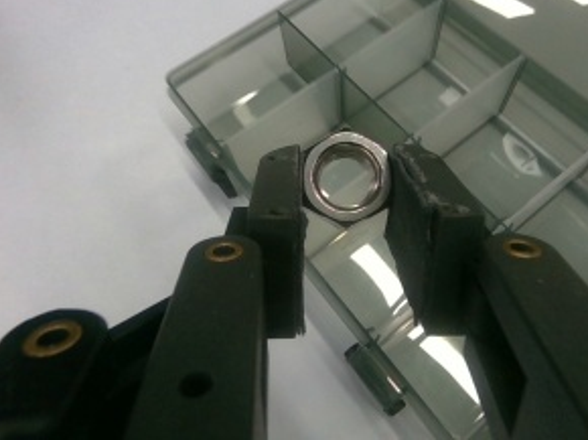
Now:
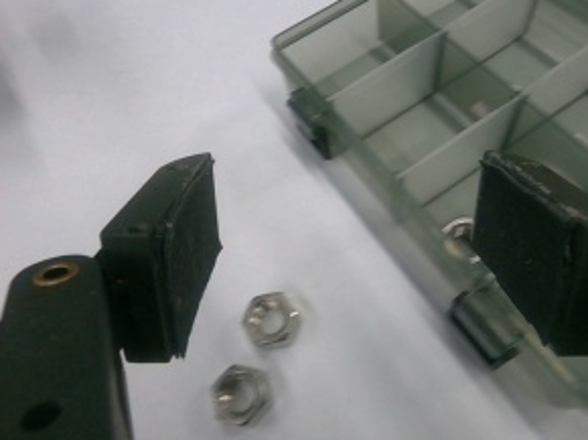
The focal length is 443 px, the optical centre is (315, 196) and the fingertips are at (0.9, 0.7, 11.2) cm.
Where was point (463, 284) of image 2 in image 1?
[358, 335]
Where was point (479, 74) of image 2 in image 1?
[376, 110]
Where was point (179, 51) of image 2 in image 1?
[83, 76]
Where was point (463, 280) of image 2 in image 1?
[357, 332]
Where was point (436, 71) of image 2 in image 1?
[341, 104]
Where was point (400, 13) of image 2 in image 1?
[302, 43]
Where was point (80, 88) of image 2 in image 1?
out of view
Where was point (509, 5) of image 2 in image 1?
[406, 40]
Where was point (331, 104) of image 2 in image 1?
[224, 148]
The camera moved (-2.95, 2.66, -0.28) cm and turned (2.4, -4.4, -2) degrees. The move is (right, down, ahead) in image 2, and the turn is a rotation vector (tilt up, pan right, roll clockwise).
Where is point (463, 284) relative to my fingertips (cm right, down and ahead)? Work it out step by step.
Same point in image 1: (358, 335)
Lens distortion: small
Corrected for the turn = (358, 335) rotated by (-2.4, 4.4, 2) degrees = (388, 359)
Parallax in x = 388 − 463 = -75 px
Pixels from centre = 388 − 315 = 73 px
Depth = (focal length × move right − pixels from centre × move ahead) ÷ parallax = (443 × (-2.95) − 73 × (-0.28)) ÷ (-75) = (-1306.85 − (-20.44)) ÷ (-75) = -1286.41 ÷ (-75) = 17.2 cm
Right of the camera = (x − centre x) × depth ÷ focal length = (463 − 315) × 17.2 ÷ 443 = 5.7 cm
Down from the camera = (y − centre y) × depth ÷ focal length = (284 − 196) × 17.2 ÷ 443 = 3.4 cm
Offset = (right, down, depth) − fingertips = (5.7, 3.4, 17.2) − (0.9, 0.7, 11.2) = (4.8, 2.7, 6.0) cm
Is that point where the fingertips would close? no
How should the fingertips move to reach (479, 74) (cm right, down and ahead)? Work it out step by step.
Same point in image 1: (376, 110)
Lens distortion: small
Corrected for the turn = (376, 110) rotated by (-2.4, 4.4, 2) degrees = (413, 131)
Parallax in x = 413 − 479 = -66 px
Pixels from centre = 413 − 315 = 98 px
Depth = (focal length × move right − pixels from centre × move ahead) ÷ parallax = (443 × (-2.95) − 98 × (-0.28)) ÷ (-66) = (-1306.85 − (-27.44)) ÷ (-66) = -1279.41 ÷ (-66) = 19.4 cm
Right of the camera = (x − centre x) × depth ÷ focal length = (479 − 315) × 19.4 ÷ 443 = 7.2 cm
Down from the camera = (y − centre y) × depth ÷ focal length = (74 − 196) × 19.4 ÷ 443 = -5.3 cm
Offset = (right, down, depth) − fingertips = (7.2, -5.3, 19.4) − (0.9, 0.7, 11.2) = (6.3, -6.0, 8.2) cm
Is that point where the fingertips would close? no
